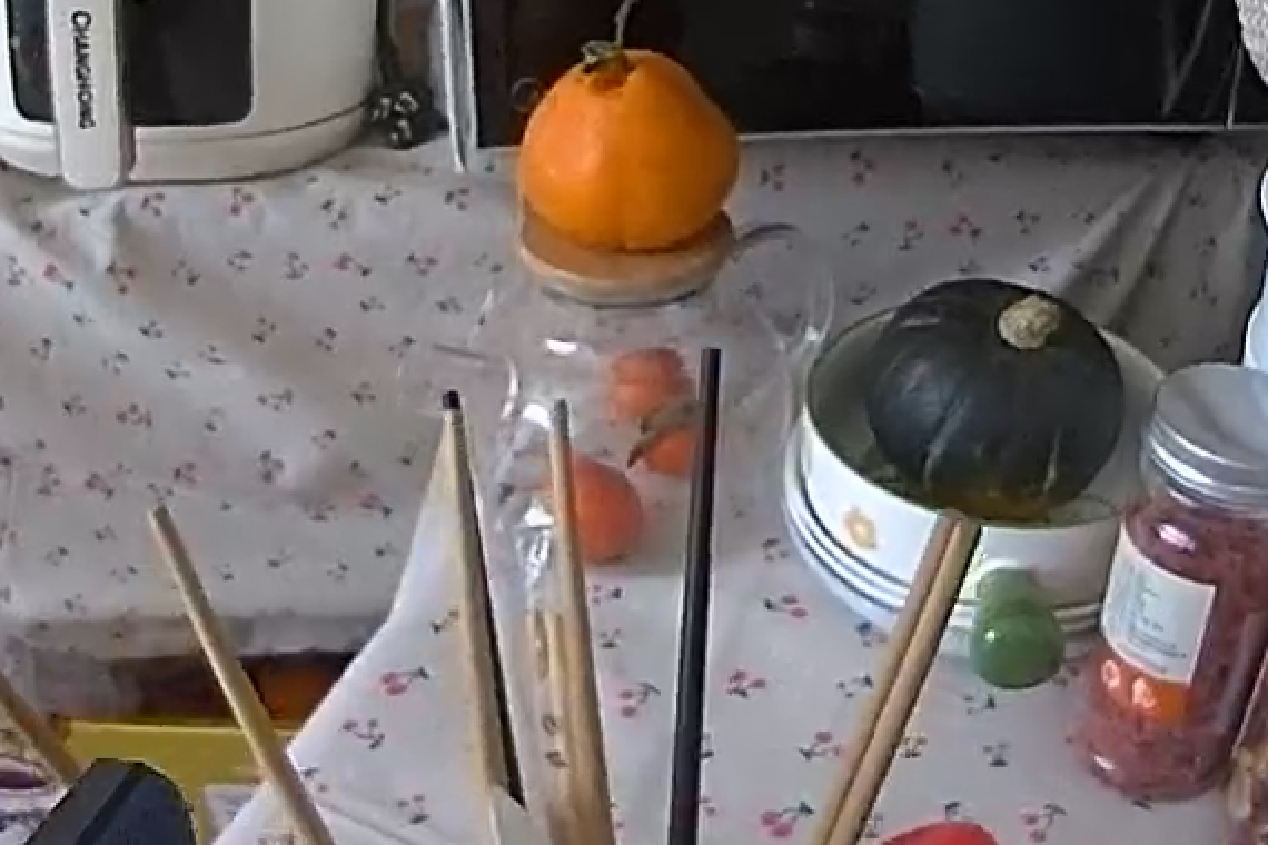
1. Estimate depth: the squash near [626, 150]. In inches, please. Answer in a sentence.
From where the picture was taken, the squash near [626, 150] is about 18.6 inches away.
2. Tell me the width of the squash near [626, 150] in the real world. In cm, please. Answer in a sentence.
The squash near [626, 150] has a width of 7.7 centimeters.
